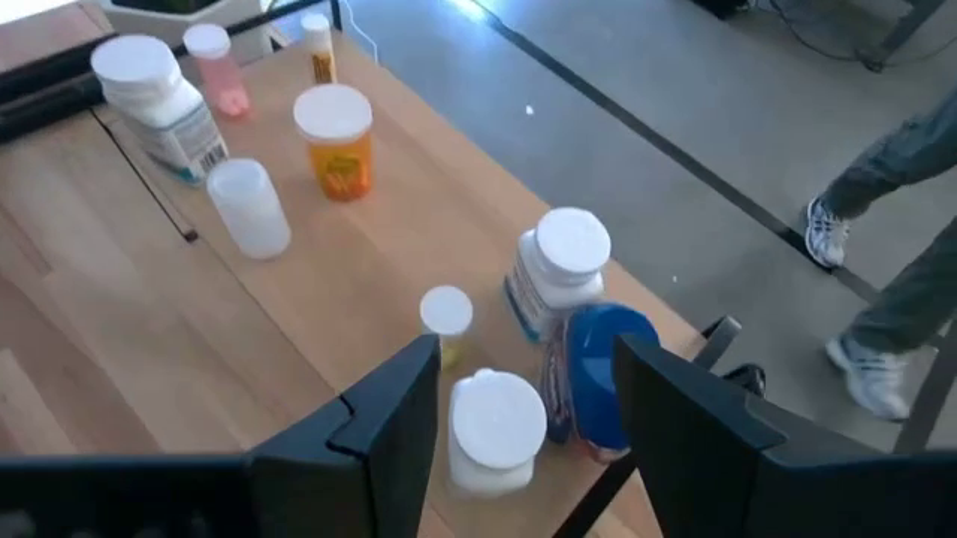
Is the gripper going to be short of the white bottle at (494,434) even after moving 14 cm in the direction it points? no
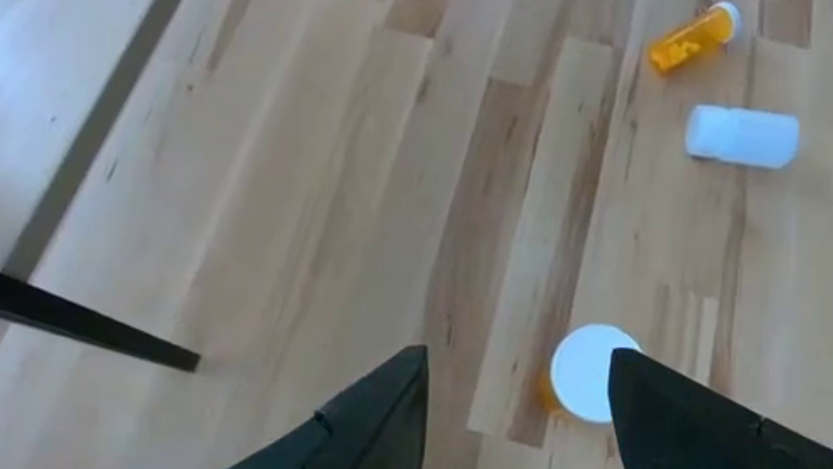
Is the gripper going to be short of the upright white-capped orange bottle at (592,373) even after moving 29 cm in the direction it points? no
